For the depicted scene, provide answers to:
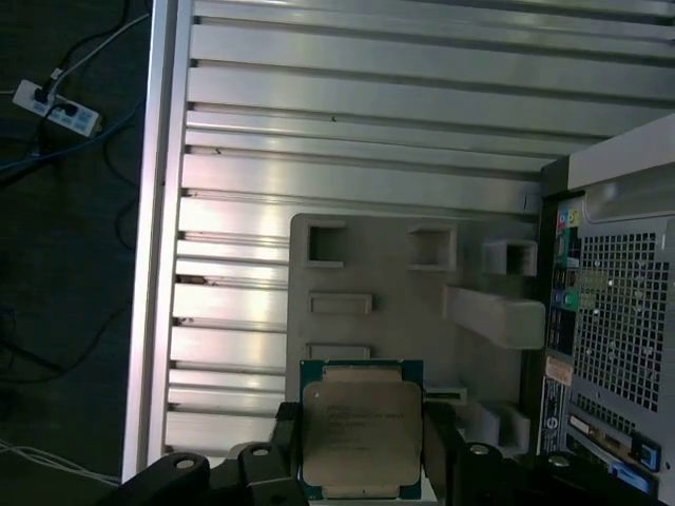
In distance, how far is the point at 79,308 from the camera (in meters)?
1.173

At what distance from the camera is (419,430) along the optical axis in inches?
5.89

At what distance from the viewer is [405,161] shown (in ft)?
1.269

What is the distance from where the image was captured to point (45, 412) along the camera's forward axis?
118.5 centimetres

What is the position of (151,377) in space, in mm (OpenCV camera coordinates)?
(-171, 110, 385)

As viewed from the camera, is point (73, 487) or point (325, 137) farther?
point (73, 487)

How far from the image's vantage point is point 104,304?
3.852 feet

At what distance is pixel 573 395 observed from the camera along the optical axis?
1.094 feet

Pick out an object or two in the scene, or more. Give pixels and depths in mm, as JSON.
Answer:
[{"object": "grey tray", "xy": [371, 266], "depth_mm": 380}, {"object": "near-square cpu", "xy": [362, 421], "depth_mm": 149}]

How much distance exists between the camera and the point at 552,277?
1.224 feet

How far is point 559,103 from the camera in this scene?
39.0cm

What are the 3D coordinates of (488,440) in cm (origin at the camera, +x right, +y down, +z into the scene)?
(13.1, 15.5, 35.5)

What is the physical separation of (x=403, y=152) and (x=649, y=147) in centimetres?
18.9

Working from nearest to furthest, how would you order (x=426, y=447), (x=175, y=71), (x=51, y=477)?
(x=426, y=447) < (x=175, y=71) < (x=51, y=477)

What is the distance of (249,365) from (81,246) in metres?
1.021

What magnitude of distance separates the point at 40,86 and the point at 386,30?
117.7 centimetres

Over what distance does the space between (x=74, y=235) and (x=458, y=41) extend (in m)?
1.165

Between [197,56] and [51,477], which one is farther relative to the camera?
[51,477]
